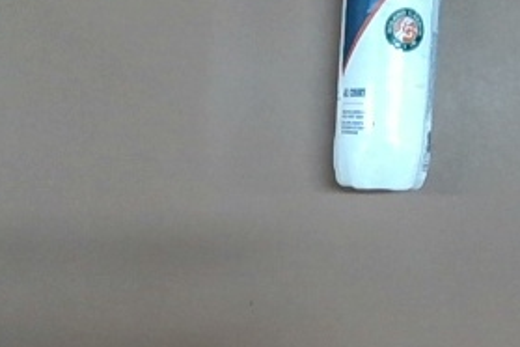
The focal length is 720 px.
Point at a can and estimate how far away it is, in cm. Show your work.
Pixel: (388, 56)
Edge pixels: (342, 36), (437, 42)
Size in the image = sqrt((437 - 342)^2 + (42 - 36)^2) = 95 px
Real size ≈ 6.9 cm
Distance from the camera = focal length * real size / size in the image = 720 * 6.9 / 95 = 52.3 cm
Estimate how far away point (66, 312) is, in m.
0.631
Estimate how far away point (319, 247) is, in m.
0.616
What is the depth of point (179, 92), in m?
0.597
